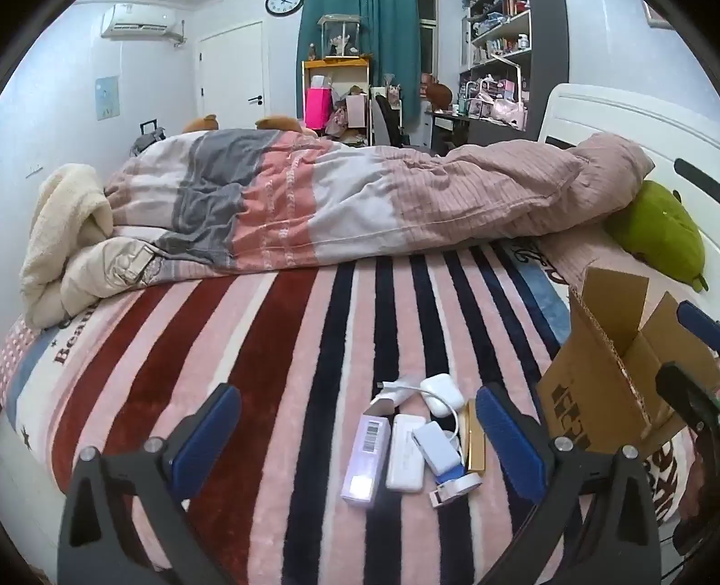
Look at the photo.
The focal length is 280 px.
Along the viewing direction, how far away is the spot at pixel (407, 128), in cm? It's roughly 237.6 centimetres from the lens.
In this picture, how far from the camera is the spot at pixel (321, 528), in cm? Estimated at 18.1 centimetres.
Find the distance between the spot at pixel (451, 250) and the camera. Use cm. 58.0 centimetres from the camera.
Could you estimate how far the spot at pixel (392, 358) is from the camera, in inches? Close to 13.7 inches.
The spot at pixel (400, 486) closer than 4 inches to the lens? No
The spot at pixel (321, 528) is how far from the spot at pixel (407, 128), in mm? I'd say 2898 millimetres.
